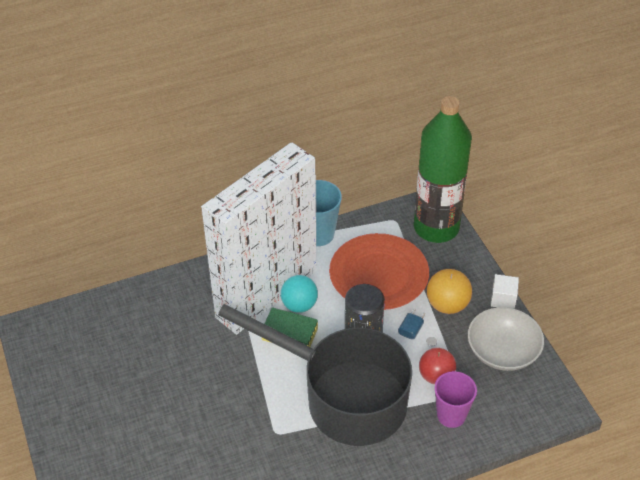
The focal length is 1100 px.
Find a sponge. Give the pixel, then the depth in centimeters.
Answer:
(293,325), 190.1 centimeters

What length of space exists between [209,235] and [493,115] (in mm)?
2078

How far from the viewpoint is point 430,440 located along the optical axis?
70.14 inches

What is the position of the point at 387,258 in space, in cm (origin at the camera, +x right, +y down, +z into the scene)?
(12.5, 3.4, 203.2)

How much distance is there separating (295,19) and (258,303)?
7.487ft

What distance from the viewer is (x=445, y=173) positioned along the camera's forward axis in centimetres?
192.5

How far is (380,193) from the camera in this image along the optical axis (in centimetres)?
342.8

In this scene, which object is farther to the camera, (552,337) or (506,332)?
(552,337)

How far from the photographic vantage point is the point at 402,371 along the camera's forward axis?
71.61 inches

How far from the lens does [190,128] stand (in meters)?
3.63

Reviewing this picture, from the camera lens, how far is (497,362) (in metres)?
1.88

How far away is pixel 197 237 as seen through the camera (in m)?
3.31

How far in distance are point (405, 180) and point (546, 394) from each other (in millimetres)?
1689

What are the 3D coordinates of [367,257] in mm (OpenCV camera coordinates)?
(88, 32, 2034)

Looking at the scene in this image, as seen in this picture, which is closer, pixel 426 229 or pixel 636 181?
pixel 426 229

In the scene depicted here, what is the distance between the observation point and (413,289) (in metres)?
1.97

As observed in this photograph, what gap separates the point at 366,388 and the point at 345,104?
78.32 inches

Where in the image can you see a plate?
(381, 267)
